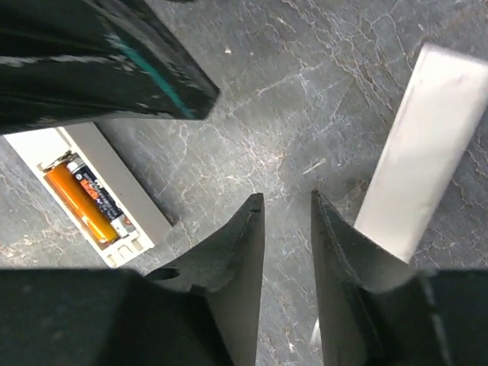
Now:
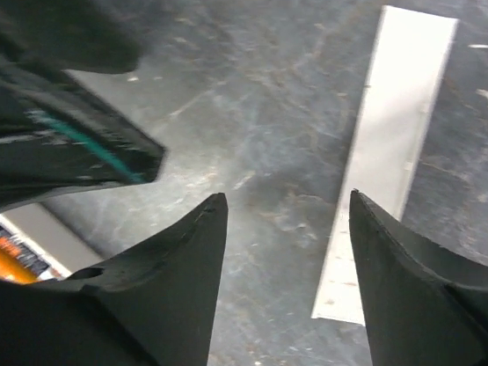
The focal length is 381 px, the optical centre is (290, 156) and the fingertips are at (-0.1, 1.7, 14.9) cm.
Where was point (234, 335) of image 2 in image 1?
[274, 313]
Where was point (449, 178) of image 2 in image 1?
out of view
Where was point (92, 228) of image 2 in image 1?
[162, 186]
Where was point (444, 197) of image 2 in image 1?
out of view
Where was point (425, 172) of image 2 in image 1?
out of view
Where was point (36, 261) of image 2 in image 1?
[110, 207]
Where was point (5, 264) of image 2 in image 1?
[83, 205]
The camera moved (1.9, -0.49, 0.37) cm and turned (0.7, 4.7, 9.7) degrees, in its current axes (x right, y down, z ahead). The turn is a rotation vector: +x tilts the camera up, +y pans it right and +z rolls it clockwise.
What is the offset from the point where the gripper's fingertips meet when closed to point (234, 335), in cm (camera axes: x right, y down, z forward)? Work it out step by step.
Same point in image 1: (274, 313)
Lens distortion: small
Corrected for the turn = (274, 313) rotated by (-0.7, -4.7, -9.7) degrees = (270, 322)
Shift in x = 270 − 234 = 36 px
Pixels from centre = 270 − 290 = -20 px
Depth = (focal length × move right − pixels from centre × move ahead) / shift = (381 × 1.9 − (-20) × 0.37) / 36 = (723.9 − (-7.4)) / 36 = 731.3 / 36 = 20.3 cm
Right of the camera = (x − centre x) × depth / focal length = (234 − 290) × 20.3 / 381 = -3.0 cm
Down from the camera = (y − centre y) × depth / focal length = (335 − 156) × 20.3 / 381 = 9.5 cm
Offset = (right, down, depth) − fingertips = (-3.0, 9.5, 20.3) − (-0.1, 1.7, 14.9) = (-2.9, 7.8, 5.4) cm
Between the fingers? no
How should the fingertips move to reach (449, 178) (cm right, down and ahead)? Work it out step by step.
Same point in image 1: out of view, so can't triangulate
Depth by eye ≈ 17.4 cm
Right of the camera = (x − centre x) × depth / focal length = (449 − 290) × 17.4 / 381 = 7.3 cm
Down from the camera = (y − centre y) × depth / focal length = (178 − 156) × 17.4 / 381 = 1.0 cm
Offset = (right, down, depth) − fingertips = (7.3, 1.0, 17.4) − (-0.1, 1.7, 14.9) = (7.4, -0.7, 2.5) cm
Between the fingers? no
